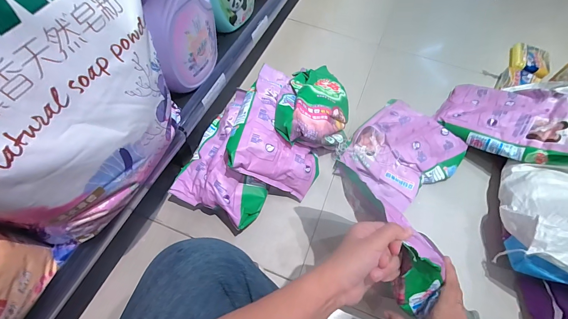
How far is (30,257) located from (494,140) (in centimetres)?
87.3

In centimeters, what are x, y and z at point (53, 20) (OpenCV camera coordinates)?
(-20.7, -12.5, 25.1)

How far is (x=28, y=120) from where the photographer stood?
0.824 feet

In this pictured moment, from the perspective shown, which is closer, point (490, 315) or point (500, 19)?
point (490, 315)

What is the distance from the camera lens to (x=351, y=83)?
2.825 ft

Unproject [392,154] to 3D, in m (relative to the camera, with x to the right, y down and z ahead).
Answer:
(0.254, -0.011, 0.653)

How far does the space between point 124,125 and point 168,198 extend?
0.322m

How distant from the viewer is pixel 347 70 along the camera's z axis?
0.889 m

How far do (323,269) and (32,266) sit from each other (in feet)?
1.109

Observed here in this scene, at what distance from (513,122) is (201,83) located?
27.83 inches

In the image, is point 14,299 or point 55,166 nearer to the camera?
point 55,166

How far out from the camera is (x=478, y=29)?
125.5 centimetres

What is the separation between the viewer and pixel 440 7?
127.3 cm

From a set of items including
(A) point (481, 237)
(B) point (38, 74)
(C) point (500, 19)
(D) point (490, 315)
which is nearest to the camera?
(B) point (38, 74)

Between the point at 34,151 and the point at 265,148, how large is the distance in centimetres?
36.3

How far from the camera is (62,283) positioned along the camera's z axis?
378mm

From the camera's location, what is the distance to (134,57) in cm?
32.4

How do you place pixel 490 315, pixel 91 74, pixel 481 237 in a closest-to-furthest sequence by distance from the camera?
pixel 91 74
pixel 490 315
pixel 481 237

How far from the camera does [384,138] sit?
2.150ft

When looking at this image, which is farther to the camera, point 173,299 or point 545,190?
point 545,190

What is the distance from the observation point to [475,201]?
26.75 inches

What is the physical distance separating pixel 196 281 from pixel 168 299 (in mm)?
32

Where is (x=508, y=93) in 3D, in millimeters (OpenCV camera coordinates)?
(582, -170, 723)
